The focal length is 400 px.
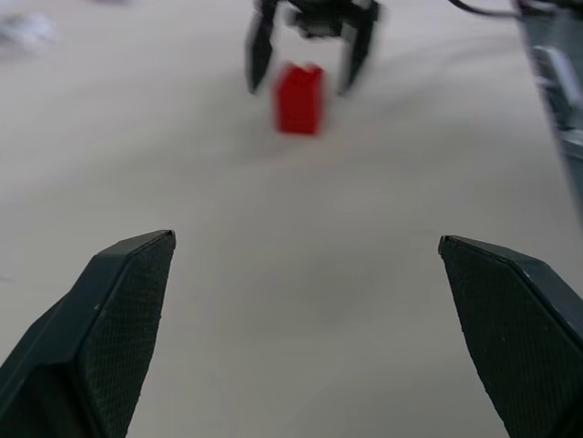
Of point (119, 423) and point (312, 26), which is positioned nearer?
point (119, 423)

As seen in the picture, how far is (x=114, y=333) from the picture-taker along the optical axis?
65mm

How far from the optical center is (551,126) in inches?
11.78

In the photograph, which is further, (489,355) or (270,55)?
(270,55)

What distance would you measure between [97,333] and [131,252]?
0.019 meters

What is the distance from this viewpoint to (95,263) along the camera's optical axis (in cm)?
7.3

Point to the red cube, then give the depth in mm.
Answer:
(299,97), 275 mm

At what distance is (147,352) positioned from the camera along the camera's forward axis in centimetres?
8.0

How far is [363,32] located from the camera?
0.292 metres

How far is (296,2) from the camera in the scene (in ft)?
0.949

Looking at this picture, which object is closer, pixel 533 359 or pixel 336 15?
pixel 533 359

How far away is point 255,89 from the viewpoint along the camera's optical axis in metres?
0.316

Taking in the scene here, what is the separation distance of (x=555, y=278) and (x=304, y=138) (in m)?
0.231

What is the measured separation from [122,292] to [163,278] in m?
0.025

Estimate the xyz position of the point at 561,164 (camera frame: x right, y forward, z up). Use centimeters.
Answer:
(18.0, 26.6, 3.7)

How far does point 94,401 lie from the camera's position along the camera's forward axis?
2.33 inches

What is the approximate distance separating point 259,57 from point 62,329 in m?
0.286

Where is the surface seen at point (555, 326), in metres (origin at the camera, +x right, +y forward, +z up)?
(0.042, 0.063, -0.017)
